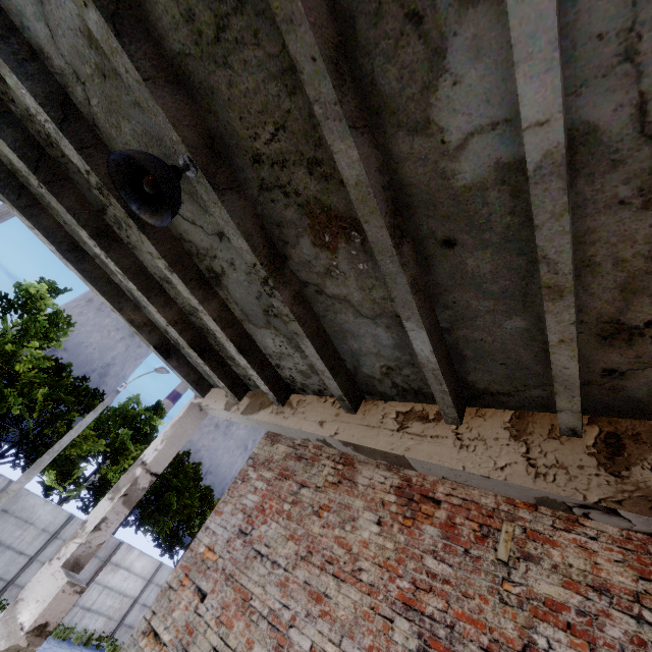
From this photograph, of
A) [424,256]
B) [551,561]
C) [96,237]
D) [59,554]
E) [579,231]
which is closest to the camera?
[579,231]

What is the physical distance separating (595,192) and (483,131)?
2.38 ft

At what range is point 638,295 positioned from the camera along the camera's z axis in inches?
84.3

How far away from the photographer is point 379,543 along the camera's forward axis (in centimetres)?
360

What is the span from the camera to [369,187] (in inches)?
82.1

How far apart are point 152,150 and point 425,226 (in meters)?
2.54

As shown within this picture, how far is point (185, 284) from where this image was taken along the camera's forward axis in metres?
3.75

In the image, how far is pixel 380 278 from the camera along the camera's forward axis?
2900 mm

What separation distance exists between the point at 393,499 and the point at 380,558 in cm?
62

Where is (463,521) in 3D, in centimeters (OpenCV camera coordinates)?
(143, 204, 341)

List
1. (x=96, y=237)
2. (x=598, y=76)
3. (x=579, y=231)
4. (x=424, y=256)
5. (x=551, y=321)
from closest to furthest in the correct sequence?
(x=598, y=76)
(x=579, y=231)
(x=551, y=321)
(x=424, y=256)
(x=96, y=237)

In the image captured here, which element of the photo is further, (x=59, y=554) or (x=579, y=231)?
(x=59, y=554)

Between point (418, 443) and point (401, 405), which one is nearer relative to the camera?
point (418, 443)

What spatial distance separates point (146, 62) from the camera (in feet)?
7.38

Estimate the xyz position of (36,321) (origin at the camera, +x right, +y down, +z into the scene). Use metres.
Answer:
(-14.63, -0.23, 16.45)

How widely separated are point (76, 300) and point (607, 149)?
315 feet

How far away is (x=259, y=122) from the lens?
2.39 metres

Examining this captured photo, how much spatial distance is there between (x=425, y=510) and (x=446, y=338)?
203 cm

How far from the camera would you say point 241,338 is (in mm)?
4332

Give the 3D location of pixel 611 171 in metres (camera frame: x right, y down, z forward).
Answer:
(1.56, -0.84, 1.78)

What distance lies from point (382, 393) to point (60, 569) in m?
4.91

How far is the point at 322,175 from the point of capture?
2.47m

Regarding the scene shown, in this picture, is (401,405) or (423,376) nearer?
(423,376)
